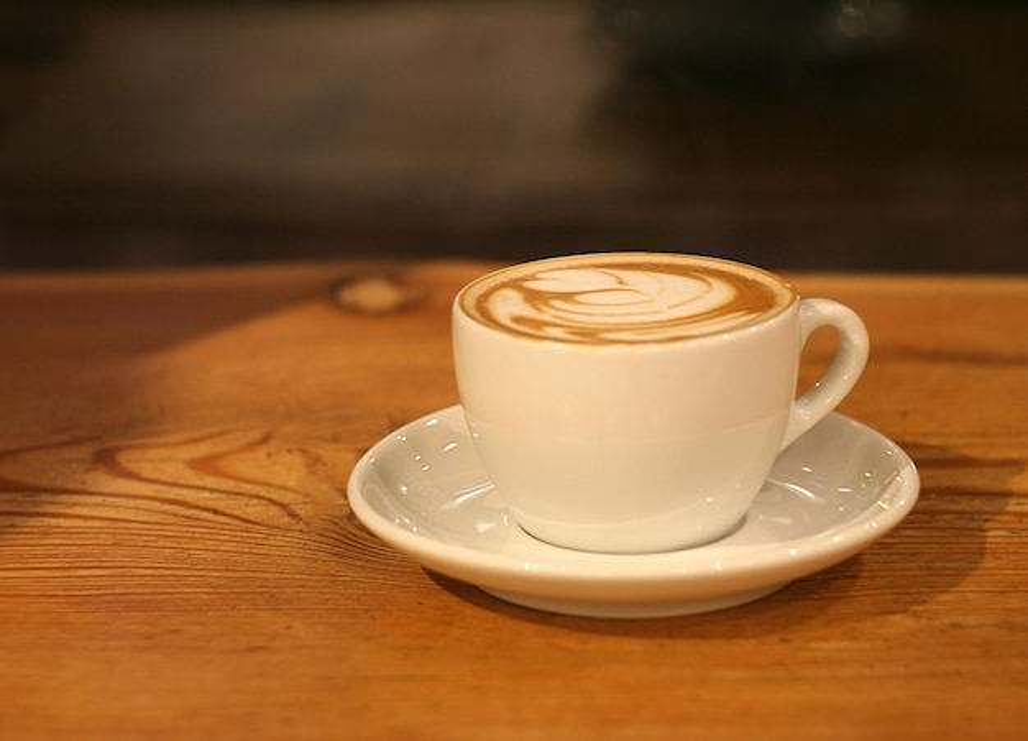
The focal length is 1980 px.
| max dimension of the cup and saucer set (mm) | 136 |
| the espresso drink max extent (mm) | 89 |
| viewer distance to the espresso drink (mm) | 524 |
